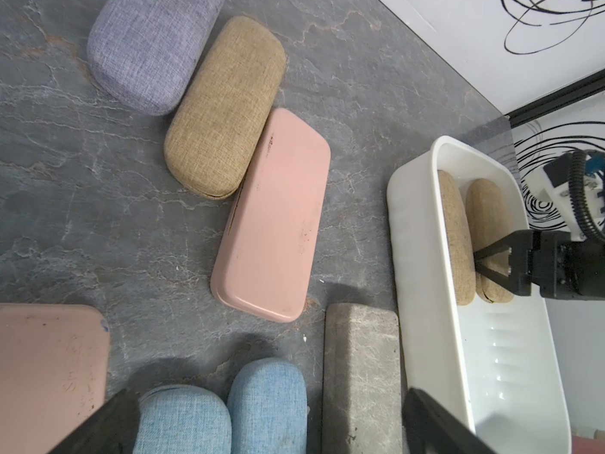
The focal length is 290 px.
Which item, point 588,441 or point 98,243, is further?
point 588,441

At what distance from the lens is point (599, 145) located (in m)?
0.682

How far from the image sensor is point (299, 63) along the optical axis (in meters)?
0.321

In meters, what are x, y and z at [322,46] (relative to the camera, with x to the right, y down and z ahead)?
(0.022, -0.200, 0.353)

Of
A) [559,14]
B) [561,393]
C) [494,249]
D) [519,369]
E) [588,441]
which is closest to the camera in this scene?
[494,249]

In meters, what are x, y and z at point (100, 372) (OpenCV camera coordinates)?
(-0.102, 0.069, 0.134)

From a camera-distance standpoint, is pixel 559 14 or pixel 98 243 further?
pixel 559 14

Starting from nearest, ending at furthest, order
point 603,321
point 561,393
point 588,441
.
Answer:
point 561,393 < point 588,441 < point 603,321

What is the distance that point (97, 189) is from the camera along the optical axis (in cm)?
17.3

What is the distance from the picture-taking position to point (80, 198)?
16.6 cm

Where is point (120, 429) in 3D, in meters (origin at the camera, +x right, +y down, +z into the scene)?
(-0.052, 0.054, 0.076)

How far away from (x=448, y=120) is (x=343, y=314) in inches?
17.07

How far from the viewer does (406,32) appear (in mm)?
505

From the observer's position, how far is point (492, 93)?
722mm

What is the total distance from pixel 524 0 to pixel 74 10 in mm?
663

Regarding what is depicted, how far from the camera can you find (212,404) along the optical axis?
0.163 meters

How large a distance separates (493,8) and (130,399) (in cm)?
71.4

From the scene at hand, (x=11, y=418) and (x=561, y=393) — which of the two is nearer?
(x=11, y=418)

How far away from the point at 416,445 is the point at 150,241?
17.6cm

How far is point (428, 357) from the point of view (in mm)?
295

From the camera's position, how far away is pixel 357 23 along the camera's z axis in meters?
0.414

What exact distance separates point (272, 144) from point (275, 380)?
0.164m

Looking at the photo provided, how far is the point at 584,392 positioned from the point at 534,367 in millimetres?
346
